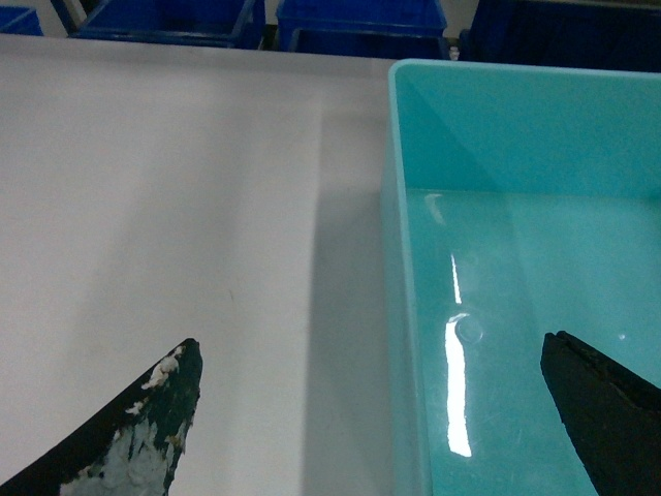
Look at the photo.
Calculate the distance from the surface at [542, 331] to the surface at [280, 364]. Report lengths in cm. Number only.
16.2

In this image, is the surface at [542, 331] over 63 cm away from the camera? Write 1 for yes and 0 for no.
0

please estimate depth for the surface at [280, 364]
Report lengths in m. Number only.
0.239

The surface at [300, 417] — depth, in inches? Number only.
8.8

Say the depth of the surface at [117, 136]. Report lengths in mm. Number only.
329

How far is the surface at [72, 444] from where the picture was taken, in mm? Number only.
67

